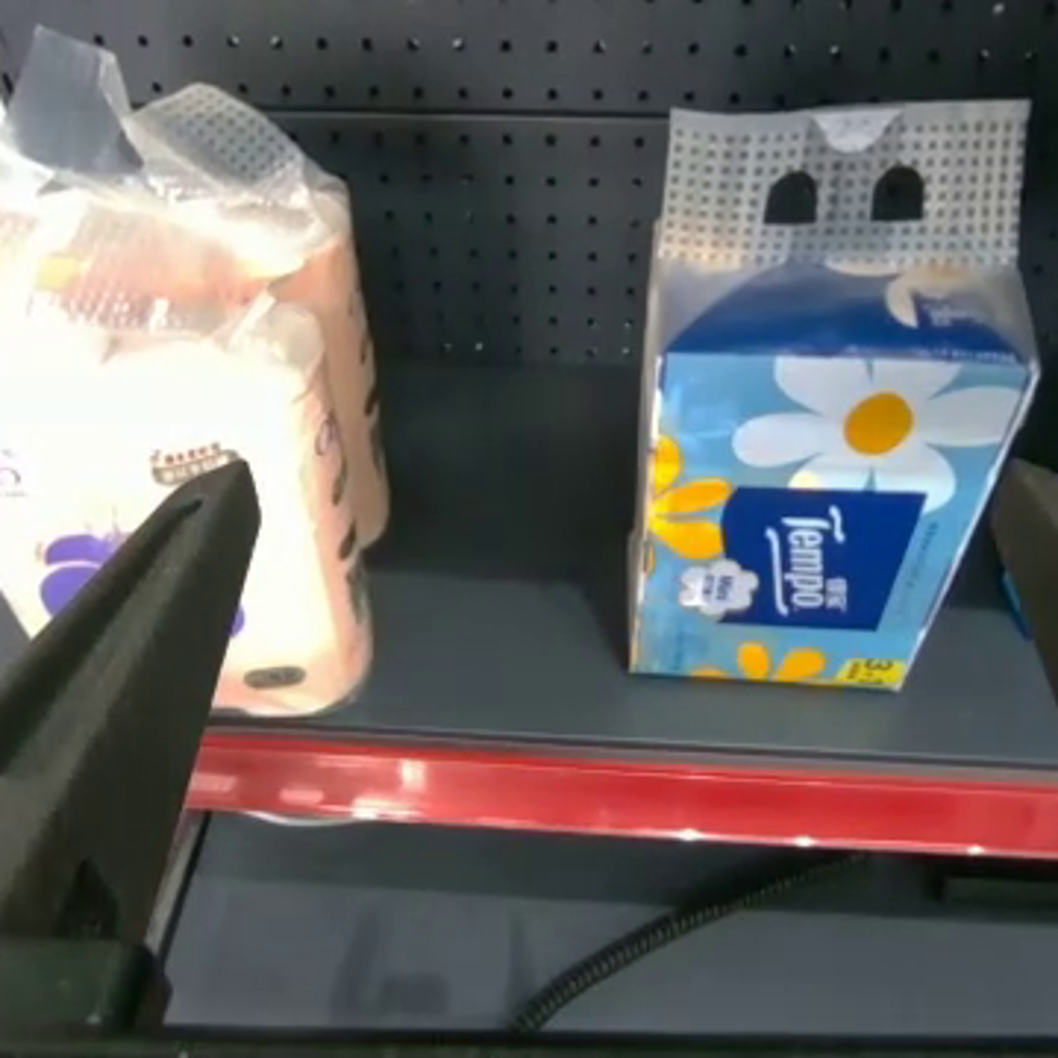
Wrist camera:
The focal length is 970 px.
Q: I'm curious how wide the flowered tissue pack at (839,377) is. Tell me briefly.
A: Probably around 13.4cm.
